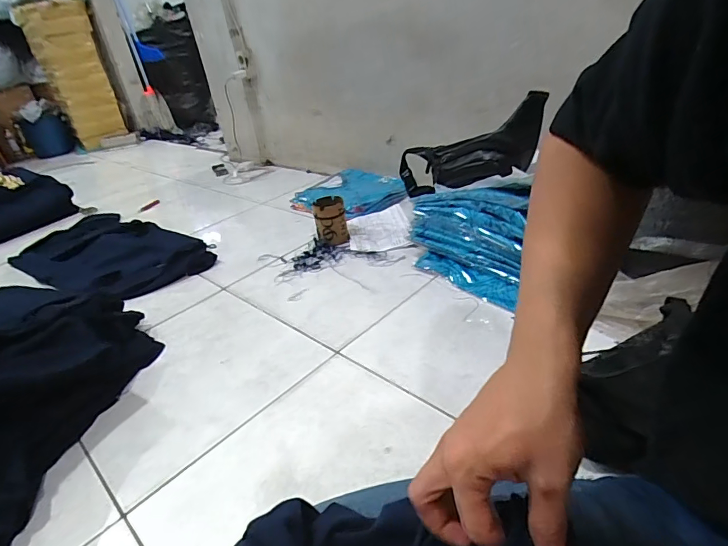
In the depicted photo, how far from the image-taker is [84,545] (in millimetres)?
546

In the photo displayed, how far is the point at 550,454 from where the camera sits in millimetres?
263

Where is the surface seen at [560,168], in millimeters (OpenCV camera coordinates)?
(150, -80, 347)

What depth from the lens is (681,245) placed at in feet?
2.251

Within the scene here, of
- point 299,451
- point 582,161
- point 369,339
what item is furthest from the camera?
point 369,339

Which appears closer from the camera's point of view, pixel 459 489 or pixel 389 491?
pixel 459 489

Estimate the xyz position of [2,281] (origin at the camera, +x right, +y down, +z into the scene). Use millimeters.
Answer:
(-1042, 25, 1232)

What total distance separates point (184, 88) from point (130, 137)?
1.414 ft

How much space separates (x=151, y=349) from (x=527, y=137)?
0.861m

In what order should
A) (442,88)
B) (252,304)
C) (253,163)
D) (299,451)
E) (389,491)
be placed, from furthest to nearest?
(253,163) → (442,88) → (252,304) → (299,451) → (389,491)

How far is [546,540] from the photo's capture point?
10.72 inches

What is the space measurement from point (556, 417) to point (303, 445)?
1.491 feet

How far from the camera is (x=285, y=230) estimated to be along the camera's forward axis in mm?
1281

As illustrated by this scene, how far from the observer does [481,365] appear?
726 mm

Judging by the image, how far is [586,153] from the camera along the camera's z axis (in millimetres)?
338

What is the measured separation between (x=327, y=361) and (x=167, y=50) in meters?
2.418

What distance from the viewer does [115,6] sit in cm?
225.9

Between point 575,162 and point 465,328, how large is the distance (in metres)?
0.504

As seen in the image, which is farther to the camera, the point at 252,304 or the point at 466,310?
the point at 252,304

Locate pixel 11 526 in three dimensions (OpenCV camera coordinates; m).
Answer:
(-0.461, 0.332, 0.560)

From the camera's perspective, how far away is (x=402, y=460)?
0.605m

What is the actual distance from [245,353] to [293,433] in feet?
0.751
